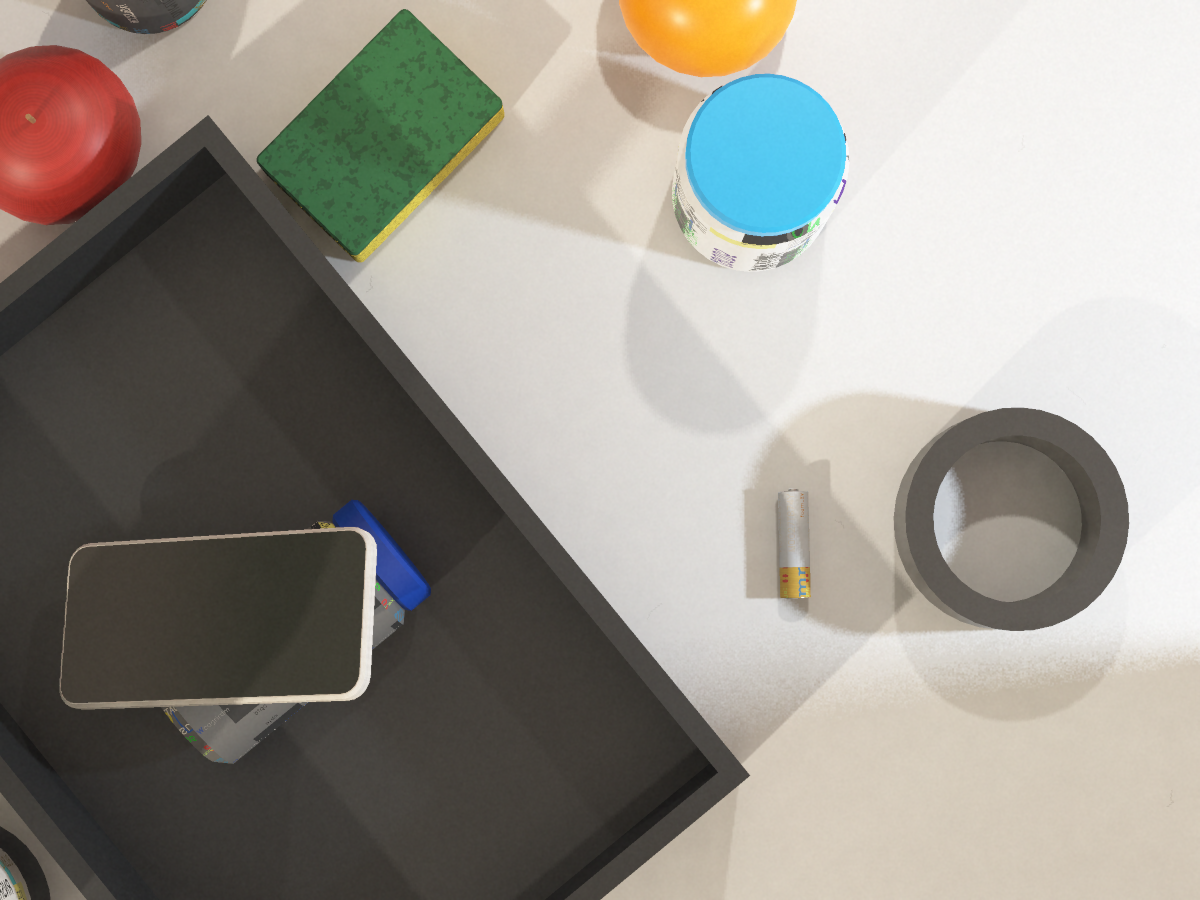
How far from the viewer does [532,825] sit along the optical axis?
1232 mm

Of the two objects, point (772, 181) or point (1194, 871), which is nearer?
point (772, 181)

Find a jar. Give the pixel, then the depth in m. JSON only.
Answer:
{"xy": [759, 172], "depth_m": 1.129}

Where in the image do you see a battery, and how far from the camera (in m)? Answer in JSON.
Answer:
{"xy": [794, 544], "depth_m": 1.228}

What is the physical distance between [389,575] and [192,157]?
0.207 m

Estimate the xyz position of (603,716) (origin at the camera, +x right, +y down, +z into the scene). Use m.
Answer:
(0.002, 0.125, 1.235)

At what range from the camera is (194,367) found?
4.080 feet

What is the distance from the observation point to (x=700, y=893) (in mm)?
1233

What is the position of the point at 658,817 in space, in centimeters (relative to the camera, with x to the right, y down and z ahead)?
(2.6, 16.4, 117.9)

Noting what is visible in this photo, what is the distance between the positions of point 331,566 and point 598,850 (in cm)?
19.8

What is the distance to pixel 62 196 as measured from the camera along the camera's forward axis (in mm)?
1189

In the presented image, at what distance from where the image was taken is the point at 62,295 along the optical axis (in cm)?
122.8

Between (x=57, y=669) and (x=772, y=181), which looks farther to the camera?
(x=57, y=669)

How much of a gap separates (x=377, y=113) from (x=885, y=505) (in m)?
0.300

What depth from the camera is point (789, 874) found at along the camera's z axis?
4.047ft

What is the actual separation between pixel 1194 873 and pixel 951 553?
187mm

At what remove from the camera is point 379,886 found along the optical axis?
123.0 centimetres

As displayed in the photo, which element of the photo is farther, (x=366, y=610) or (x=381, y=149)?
(x=381, y=149)

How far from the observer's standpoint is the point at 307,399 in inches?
48.93
